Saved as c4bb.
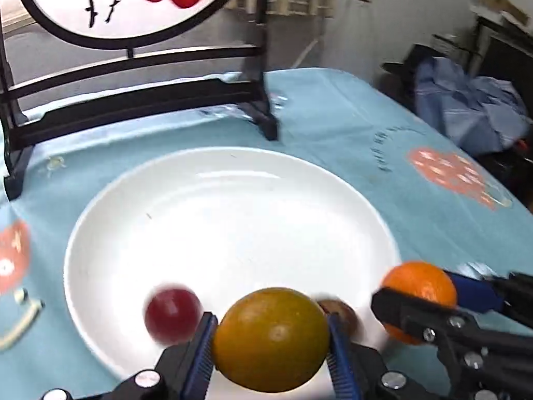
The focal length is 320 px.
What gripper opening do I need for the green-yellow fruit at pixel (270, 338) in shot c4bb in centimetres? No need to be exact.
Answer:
About 4 centimeters.
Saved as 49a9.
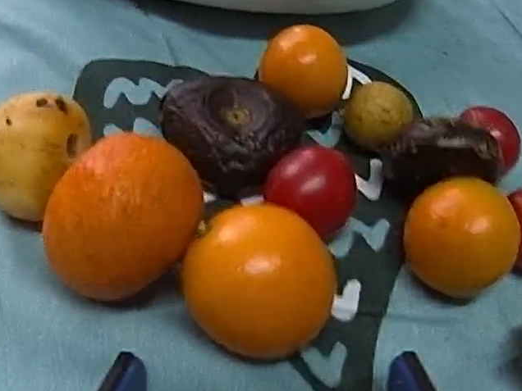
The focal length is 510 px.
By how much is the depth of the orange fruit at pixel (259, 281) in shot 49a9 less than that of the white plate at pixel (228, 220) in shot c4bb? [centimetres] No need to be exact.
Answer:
17 centimeters.
